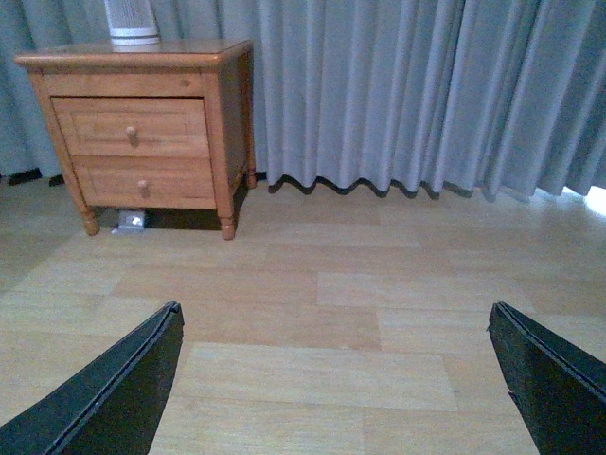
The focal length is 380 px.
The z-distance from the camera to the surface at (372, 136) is 1.213 m.
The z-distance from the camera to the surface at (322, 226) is 1.200 m.
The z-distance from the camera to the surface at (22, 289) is 0.927 m.
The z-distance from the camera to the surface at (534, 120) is 1.110 m.
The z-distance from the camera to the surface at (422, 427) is 0.624 m.
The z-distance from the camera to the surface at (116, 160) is 0.950 m.
